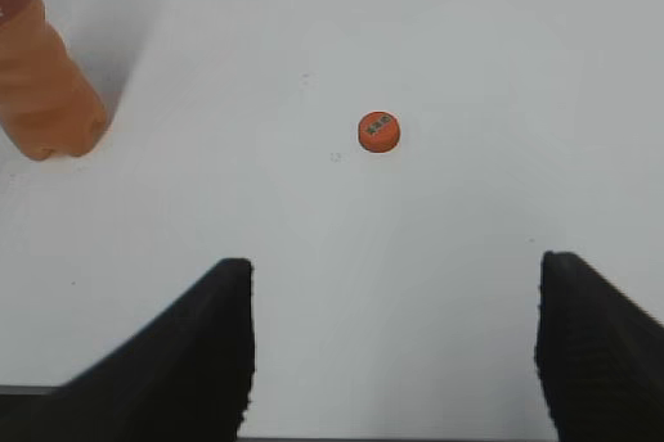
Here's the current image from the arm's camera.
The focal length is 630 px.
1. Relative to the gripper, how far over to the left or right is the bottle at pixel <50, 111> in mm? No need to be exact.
For the bottle at pixel <50, 111>: 224 mm left.
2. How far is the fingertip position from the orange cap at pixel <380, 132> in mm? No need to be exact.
Estimated at 332 mm.
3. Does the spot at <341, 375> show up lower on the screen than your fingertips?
Yes.
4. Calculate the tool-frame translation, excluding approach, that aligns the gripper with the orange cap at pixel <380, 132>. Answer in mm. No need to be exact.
You'd move 7 mm left and 87 mm down.
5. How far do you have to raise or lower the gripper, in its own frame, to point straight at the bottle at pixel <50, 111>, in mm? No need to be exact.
It's 64 mm down in the gripper's frame.
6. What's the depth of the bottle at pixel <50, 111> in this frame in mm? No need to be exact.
It's 420 mm away.
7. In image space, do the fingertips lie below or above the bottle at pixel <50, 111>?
The fingertips appear below the bottle at pixel <50, 111> in the photo.
